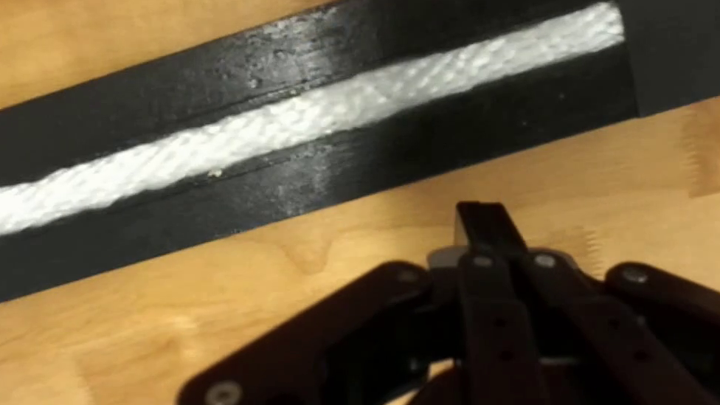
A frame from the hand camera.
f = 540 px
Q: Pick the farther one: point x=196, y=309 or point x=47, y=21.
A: Point x=196, y=309
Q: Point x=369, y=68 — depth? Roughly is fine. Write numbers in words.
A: Eighteen centimetres
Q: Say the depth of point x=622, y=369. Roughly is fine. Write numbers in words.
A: Eight centimetres
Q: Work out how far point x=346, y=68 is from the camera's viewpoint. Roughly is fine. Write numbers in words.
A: Eighteen centimetres
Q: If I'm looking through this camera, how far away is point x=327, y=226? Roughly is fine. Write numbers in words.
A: Twenty-six centimetres
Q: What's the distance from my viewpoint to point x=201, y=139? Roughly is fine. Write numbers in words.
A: Nineteen centimetres
